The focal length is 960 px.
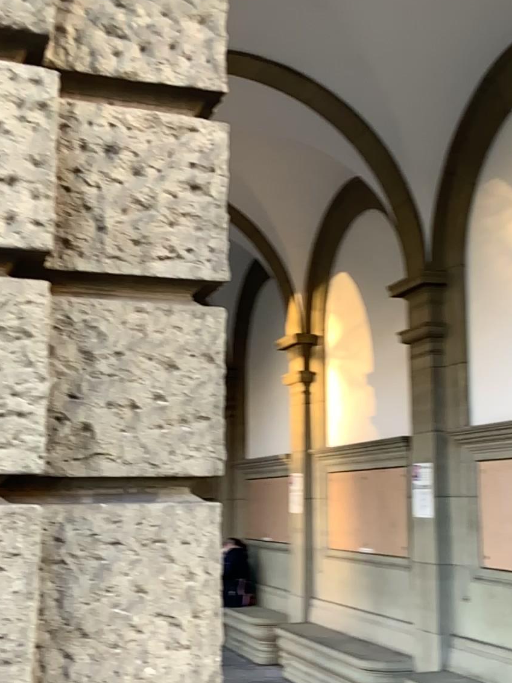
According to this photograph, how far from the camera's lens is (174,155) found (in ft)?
8.22

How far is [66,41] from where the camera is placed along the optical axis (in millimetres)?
2407

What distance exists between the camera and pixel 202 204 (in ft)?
8.21

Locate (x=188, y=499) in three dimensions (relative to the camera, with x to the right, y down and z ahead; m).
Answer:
(-0.17, 0.39, 2.38)

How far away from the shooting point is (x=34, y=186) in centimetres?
224

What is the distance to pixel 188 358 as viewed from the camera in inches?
95.9

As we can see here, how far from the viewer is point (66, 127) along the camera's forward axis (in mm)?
2345

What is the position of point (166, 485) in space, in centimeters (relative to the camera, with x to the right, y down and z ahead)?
(-22, 36, 238)

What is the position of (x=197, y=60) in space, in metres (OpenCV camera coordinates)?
(-0.15, -0.74, 2.54)

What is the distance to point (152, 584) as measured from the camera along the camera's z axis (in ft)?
7.63

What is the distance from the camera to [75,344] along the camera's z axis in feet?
7.75

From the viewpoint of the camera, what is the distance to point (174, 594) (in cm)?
234
